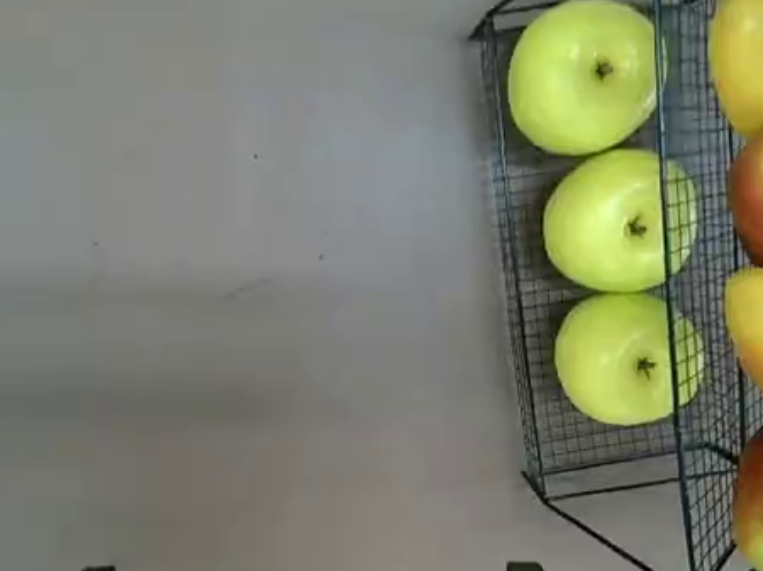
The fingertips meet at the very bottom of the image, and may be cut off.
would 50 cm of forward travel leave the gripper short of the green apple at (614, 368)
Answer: No
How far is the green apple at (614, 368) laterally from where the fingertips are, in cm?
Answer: Right 20.6 cm
